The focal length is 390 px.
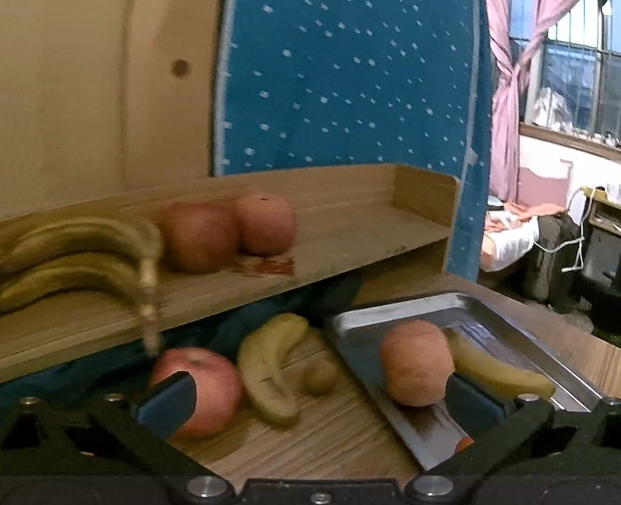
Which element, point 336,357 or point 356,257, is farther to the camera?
point 356,257

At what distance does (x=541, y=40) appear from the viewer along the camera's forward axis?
1952 mm

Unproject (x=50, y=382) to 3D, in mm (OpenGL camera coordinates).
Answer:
(-175, -83, -205)

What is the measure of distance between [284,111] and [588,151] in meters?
2.362

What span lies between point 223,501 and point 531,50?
2.846m

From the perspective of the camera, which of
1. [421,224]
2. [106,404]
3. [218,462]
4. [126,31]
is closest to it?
[106,404]

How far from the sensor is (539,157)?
219.5 cm

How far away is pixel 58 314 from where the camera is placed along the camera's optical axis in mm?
249

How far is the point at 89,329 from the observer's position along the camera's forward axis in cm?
23.9

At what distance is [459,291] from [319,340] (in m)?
0.194

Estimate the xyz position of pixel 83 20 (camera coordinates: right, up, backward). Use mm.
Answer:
(-198, 207, -250)

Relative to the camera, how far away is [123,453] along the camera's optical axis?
2.77 inches

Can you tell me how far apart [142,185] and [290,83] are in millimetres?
200

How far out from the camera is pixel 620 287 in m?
0.726

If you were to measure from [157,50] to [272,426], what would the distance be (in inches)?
13.28

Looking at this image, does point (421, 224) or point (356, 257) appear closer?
point (356, 257)

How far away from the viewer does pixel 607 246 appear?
5.596ft

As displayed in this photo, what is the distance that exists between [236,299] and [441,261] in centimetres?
33.4

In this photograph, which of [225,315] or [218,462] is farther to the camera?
[225,315]

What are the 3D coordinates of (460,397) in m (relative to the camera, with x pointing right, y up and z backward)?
(0.052, -0.050, -0.120)

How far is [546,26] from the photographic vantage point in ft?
6.102

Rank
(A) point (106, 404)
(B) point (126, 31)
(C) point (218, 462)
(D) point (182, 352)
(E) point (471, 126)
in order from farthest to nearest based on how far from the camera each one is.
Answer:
(E) point (471, 126)
(B) point (126, 31)
(D) point (182, 352)
(C) point (218, 462)
(A) point (106, 404)

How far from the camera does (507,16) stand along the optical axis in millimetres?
2073
